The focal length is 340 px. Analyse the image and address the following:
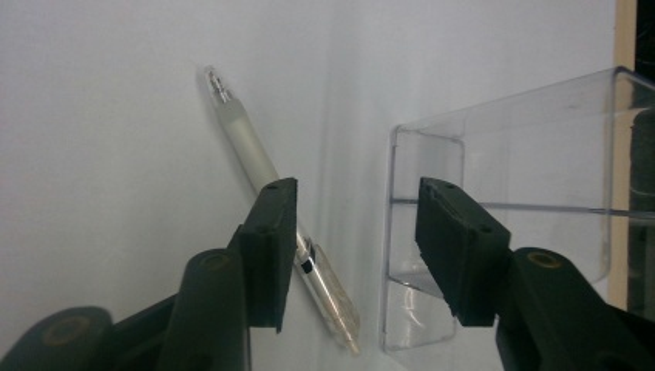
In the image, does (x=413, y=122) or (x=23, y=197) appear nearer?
(x=23, y=197)

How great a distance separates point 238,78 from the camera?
14.9 centimetres

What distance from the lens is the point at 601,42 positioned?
12.15 inches

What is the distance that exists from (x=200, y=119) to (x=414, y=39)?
0.451 ft

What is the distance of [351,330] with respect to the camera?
0.166 m

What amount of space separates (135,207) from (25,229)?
1.33 inches

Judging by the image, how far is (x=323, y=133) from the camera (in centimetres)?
16.9

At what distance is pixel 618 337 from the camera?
0.163 ft

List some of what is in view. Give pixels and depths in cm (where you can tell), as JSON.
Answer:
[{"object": "organizer", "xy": [510, 192]}, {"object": "pen", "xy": [255, 158], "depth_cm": 14.3}]

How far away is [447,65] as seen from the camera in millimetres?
216

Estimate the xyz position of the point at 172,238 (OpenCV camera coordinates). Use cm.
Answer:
(-6.2, 2.2, 13.5)

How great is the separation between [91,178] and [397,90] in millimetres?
155

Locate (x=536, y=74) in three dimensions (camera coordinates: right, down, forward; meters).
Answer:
(0.165, -0.086, 0.262)

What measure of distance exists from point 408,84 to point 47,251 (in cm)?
18.7

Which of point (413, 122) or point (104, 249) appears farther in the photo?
point (413, 122)

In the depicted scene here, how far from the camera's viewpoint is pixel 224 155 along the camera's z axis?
0.146m

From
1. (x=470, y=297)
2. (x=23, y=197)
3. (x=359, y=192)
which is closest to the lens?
(x=470, y=297)

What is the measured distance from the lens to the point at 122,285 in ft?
0.418
